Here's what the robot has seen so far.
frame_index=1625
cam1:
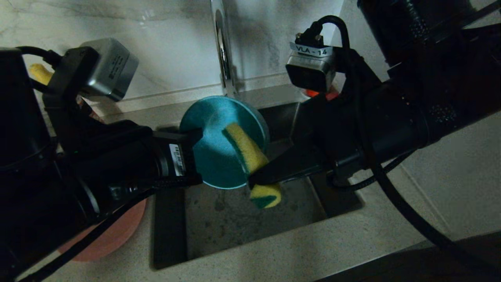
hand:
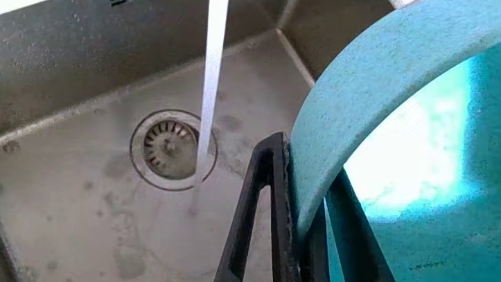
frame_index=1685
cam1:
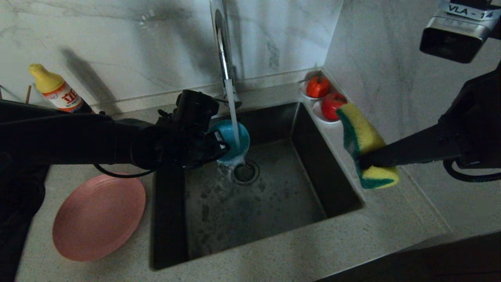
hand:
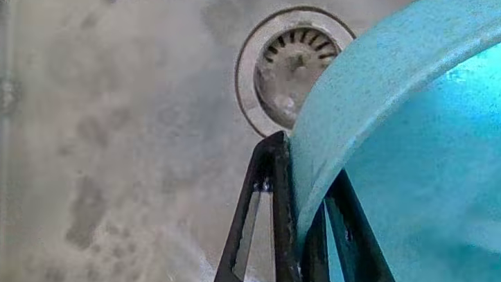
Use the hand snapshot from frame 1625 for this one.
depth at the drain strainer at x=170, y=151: 0.611 m
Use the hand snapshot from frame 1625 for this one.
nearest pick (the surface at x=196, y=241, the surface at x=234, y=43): The surface at x=196, y=241
